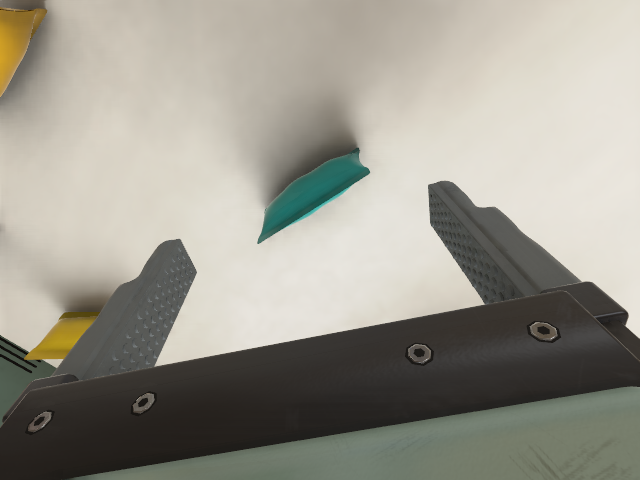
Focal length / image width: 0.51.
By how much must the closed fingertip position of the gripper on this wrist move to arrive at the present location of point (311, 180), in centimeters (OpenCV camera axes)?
(0.2, -2.8, 3.0)

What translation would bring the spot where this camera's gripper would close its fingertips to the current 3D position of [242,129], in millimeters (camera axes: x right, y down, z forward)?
(-39, -60, 44)

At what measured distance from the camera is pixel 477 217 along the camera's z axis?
0.11 meters

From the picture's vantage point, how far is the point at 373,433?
0.05 meters

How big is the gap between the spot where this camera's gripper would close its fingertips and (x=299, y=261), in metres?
0.10

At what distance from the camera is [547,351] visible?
5.3 cm

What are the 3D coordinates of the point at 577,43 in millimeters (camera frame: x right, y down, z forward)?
(138, -105, 180)

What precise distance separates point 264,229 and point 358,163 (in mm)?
64

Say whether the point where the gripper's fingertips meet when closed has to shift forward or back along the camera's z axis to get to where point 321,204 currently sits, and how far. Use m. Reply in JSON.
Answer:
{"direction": "forward", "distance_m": 0.033}

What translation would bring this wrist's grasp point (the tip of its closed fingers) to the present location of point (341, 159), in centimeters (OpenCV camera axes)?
(1.8, -4.0, 3.2)

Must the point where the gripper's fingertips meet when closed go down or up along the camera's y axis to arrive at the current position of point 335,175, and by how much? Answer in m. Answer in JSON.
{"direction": "up", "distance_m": 0.030}

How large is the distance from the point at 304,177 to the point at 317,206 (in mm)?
23

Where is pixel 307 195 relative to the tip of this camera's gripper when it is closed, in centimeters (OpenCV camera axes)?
(0.0, -2.0, 2.9)

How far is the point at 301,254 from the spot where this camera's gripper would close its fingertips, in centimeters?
9.2

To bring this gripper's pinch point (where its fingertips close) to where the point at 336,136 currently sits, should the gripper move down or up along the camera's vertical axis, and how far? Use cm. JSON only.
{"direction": "up", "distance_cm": 5.8}

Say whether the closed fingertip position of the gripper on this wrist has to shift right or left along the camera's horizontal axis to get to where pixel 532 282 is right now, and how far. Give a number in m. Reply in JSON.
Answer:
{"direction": "right", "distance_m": 0.058}

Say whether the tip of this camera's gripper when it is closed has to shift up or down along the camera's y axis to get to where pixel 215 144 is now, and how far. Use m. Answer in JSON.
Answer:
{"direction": "up", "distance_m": 0.053}

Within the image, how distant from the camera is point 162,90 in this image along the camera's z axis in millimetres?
185

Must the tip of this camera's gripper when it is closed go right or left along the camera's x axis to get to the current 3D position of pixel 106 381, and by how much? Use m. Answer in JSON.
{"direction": "left", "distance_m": 0.037}
